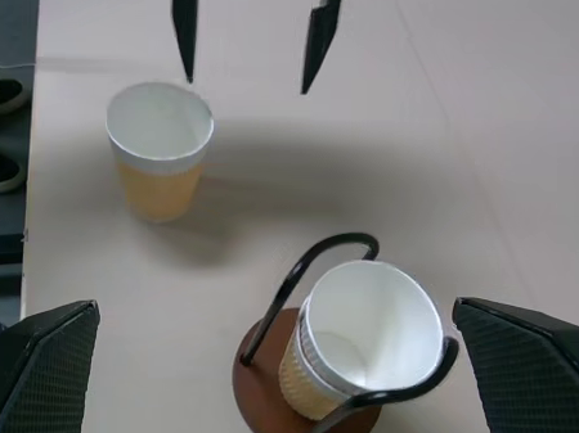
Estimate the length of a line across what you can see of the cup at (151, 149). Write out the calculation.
Physical span ≈ 9.3 cm
Edges: (134, 210), (171, 84)
Span in pixels = √((171 - 134)² + (210 - 84)²) = 131 px
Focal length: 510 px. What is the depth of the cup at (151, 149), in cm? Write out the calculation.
Depth = focal length · physical span / span in pixels = 510 · 9.3 / 131 = 36.2 cm
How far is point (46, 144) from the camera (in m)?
0.42
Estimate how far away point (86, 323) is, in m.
0.10
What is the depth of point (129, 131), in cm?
35.8
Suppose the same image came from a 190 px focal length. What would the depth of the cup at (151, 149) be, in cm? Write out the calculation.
Depth = focal length · physical span / span in pixels = 190 · 9.3 / 131 = 13.5 cm
